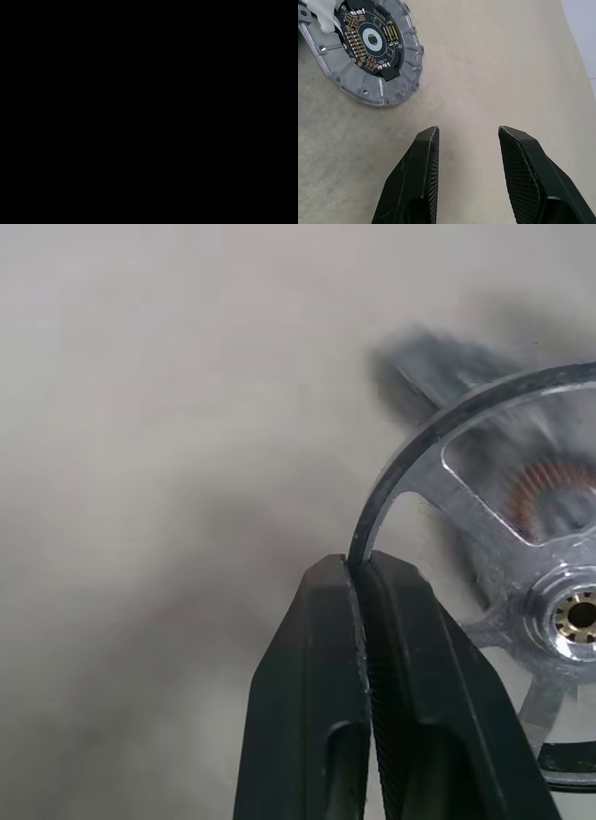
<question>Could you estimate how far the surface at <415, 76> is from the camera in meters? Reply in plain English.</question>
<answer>The depth is 0.151 metres.</answer>
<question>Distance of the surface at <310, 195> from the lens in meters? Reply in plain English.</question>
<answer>0.101 metres, roughly.</answer>
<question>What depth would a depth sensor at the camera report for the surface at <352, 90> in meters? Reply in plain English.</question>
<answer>Roughly 0.108 metres from the viewpoint.</answer>
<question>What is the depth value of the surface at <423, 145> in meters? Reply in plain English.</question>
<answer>Close to 0.076 metres.</answer>
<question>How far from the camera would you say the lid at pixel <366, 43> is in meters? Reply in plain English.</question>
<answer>Its depth is about 0.126 metres.</answer>
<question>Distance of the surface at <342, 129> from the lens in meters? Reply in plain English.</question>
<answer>About 0.116 metres from the camera.</answer>
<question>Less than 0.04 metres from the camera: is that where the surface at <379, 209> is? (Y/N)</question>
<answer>N</answer>
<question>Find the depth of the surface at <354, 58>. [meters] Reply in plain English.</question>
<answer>0.115 metres, roughly.</answer>
